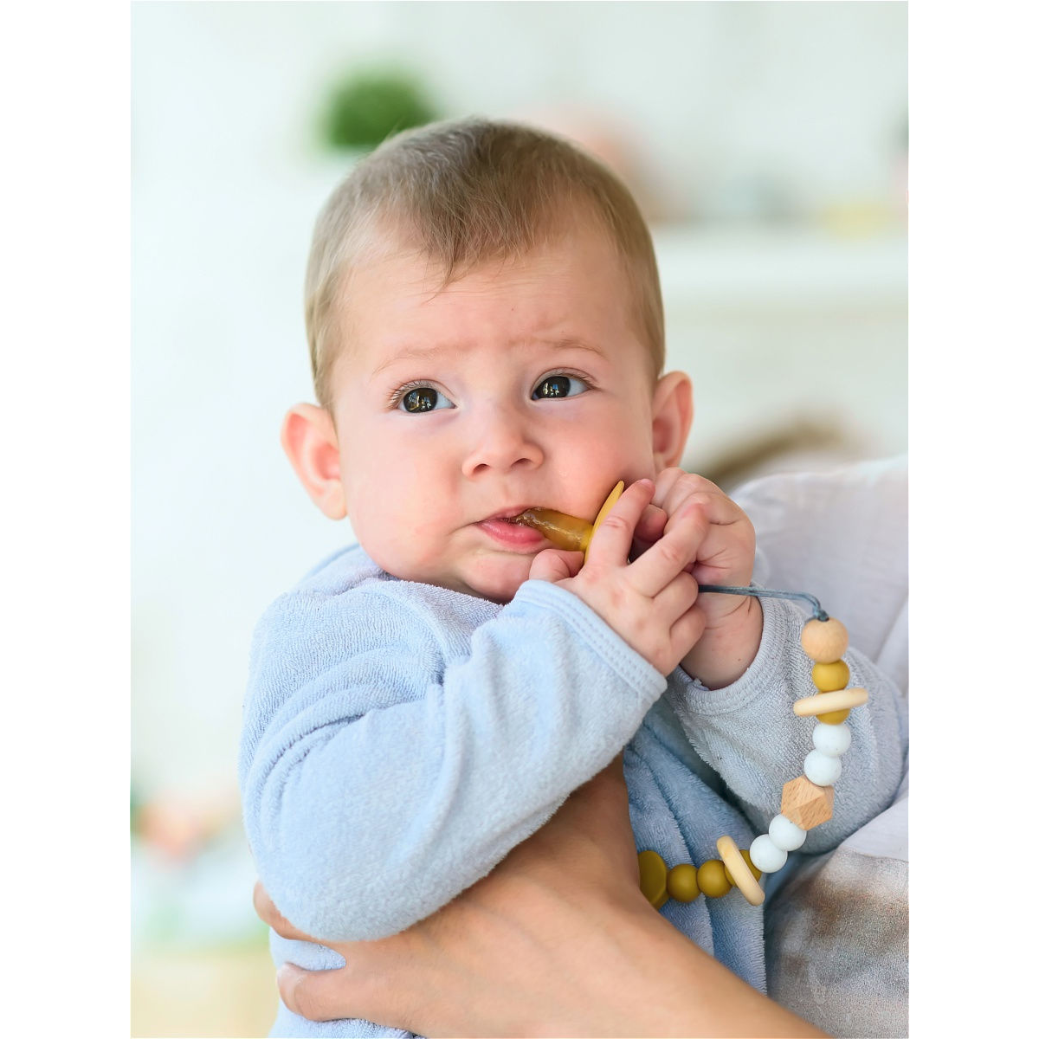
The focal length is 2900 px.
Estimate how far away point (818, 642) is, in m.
0.990
